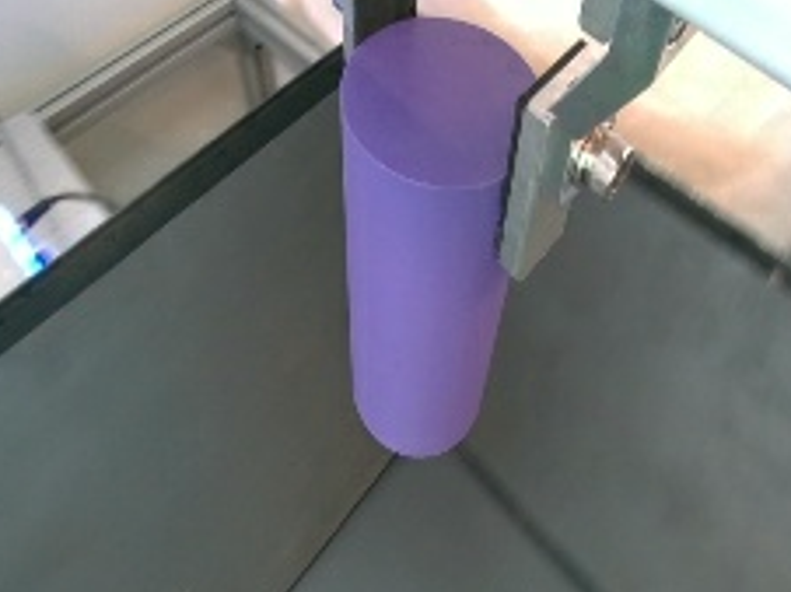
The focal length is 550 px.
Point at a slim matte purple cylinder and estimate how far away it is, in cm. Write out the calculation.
Pixel: (428, 103)
Endpoints: (349, 228), (495, 245)
Apparent size = sqrt((495 - 349)^2 + (245 - 228)^2) = 147 px
Real size ≈ 4.0 cm
Distance from the camera = focal length * real size / apparent size = 550 * 4.0 / 147 = 15.0 cm
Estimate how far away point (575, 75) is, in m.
0.110
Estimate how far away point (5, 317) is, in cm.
33.3
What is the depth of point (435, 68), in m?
0.146
